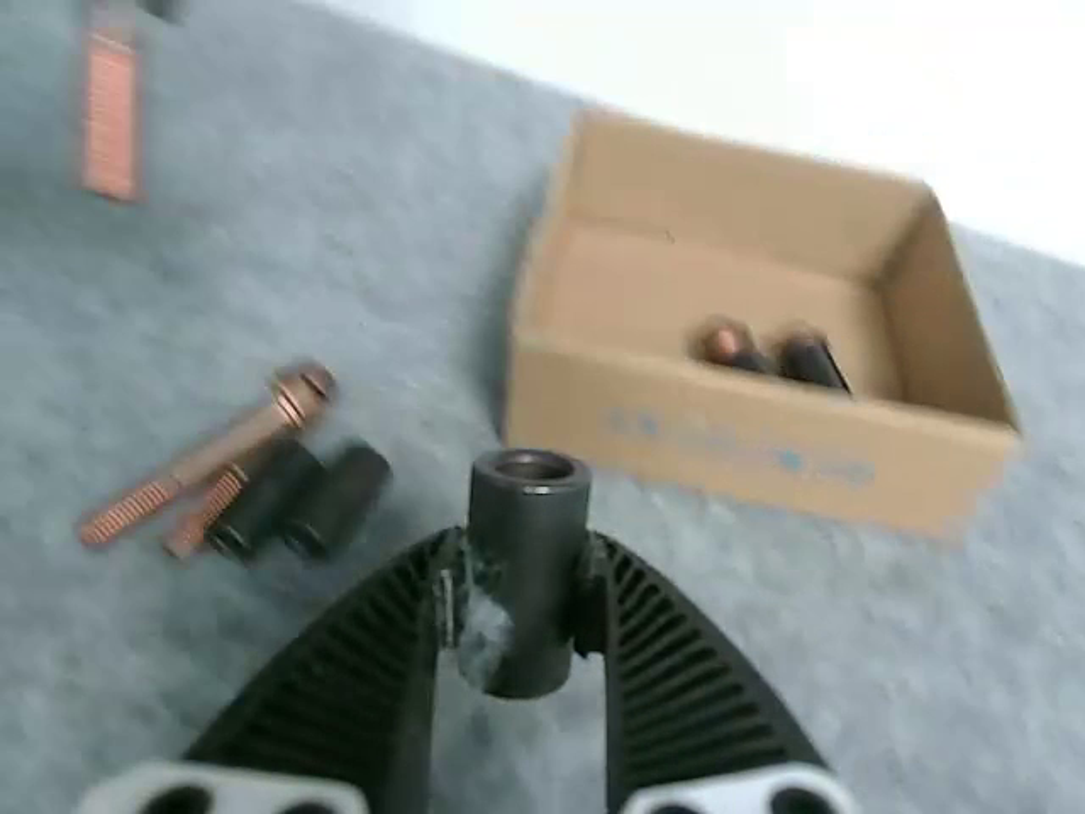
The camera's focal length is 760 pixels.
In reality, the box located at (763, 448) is 15.5 centimeters wide.
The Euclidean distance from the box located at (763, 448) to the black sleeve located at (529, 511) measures 13.5 centimeters.
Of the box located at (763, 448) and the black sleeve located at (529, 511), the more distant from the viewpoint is the box.
